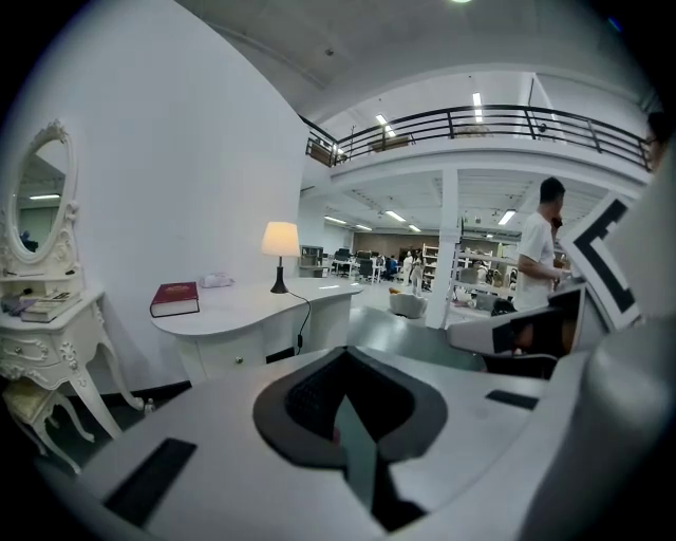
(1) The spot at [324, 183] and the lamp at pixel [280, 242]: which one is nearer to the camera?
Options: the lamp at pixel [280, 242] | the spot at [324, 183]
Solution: the lamp at pixel [280, 242]
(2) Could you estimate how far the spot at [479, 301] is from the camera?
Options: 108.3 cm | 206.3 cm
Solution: 206.3 cm
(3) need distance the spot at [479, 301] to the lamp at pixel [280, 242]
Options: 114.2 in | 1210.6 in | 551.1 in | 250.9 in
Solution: 114.2 in
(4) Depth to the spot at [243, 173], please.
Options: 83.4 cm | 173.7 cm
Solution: 83.4 cm
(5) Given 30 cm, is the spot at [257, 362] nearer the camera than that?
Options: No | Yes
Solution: No
